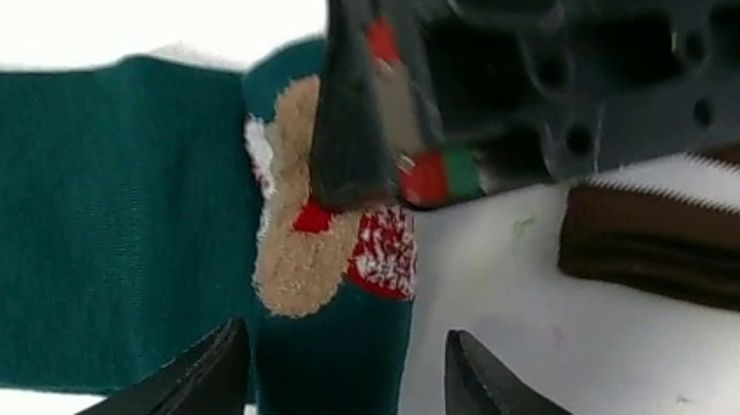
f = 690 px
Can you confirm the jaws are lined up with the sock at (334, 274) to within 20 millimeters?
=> yep
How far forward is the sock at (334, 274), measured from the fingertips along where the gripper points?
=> About 12 millimeters.
